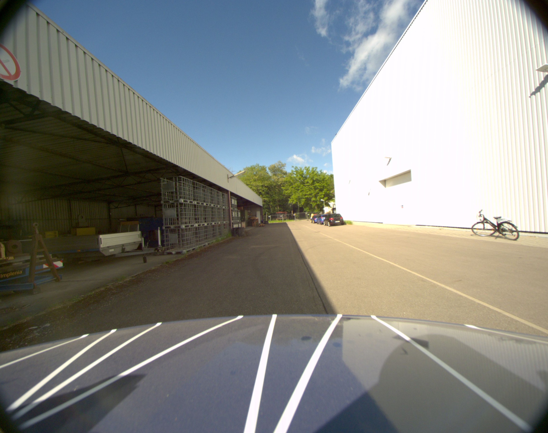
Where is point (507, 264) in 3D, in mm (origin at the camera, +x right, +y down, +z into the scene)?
(6126, 1215, 5083)

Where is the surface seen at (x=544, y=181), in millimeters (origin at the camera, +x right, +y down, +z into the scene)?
(10129, -1412, 7225)

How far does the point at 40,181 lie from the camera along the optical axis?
11.9 meters

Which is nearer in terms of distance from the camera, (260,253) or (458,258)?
(458,258)

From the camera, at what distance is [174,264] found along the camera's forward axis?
7204 millimetres

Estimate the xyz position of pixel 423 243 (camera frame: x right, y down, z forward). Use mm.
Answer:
(6694, 1116, 8698)

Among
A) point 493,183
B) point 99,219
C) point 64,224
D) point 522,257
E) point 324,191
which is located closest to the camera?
point 522,257

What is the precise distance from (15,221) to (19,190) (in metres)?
2.36

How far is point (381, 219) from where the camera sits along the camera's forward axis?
19.6 metres

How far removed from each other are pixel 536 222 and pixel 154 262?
50.1 ft

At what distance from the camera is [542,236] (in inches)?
297

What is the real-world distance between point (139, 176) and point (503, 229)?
1983 centimetres

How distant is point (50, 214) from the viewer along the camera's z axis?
1552cm

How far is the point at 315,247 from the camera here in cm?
992

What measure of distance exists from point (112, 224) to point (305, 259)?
2350cm

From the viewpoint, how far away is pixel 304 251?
8.87 metres

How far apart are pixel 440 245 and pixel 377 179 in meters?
13.4

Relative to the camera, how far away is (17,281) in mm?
3862

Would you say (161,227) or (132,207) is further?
(132,207)

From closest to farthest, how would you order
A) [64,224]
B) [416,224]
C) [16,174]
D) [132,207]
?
1. [16,174]
2. [416,224]
3. [64,224]
4. [132,207]

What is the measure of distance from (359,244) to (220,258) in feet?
22.7

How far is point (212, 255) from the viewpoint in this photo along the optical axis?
9.04 meters

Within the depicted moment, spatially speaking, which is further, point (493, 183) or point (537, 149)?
point (493, 183)
